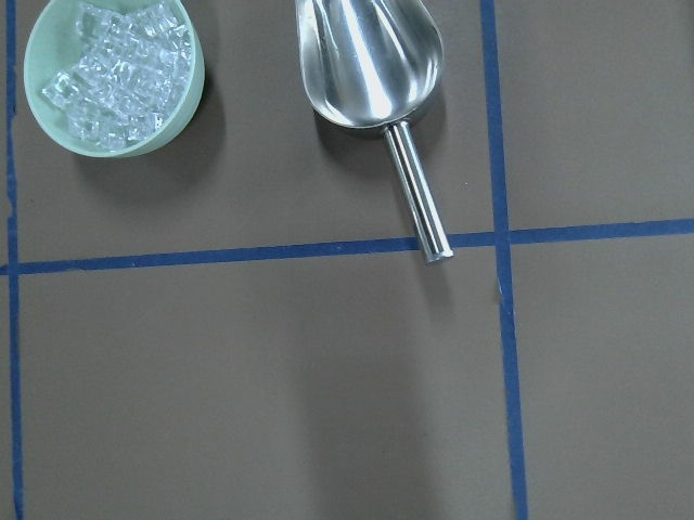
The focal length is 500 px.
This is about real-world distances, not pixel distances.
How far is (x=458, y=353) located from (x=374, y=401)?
0.230 feet

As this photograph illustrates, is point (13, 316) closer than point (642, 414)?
No

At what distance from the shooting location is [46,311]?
41.7cm

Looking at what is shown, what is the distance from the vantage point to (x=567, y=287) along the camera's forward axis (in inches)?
13.63

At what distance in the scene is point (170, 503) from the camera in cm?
39.2

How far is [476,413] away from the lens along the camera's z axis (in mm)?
354

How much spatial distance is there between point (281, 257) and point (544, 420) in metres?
0.221

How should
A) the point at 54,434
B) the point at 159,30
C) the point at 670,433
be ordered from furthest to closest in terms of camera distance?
1. the point at 54,434
2. the point at 159,30
3. the point at 670,433

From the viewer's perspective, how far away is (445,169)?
0.363m

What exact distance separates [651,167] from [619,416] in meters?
0.170

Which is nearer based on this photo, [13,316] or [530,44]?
[530,44]

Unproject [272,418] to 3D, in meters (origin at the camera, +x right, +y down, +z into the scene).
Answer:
(-0.057, 0.122, 0.380)

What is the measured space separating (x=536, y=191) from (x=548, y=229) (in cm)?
2.8

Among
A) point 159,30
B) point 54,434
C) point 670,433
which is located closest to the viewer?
point 670,433

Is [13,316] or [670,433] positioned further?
[13,316]

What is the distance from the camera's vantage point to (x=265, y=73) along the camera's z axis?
1.278 feet

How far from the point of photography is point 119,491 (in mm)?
400

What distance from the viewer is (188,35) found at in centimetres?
36.0

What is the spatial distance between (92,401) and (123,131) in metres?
0.217

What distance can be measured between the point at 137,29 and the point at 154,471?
33.9cm

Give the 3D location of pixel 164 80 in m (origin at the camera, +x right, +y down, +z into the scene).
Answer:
(-0.133, -0.129, 0.363)

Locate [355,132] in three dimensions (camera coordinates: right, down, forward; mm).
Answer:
(5, -86, 341)

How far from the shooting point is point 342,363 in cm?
37.2
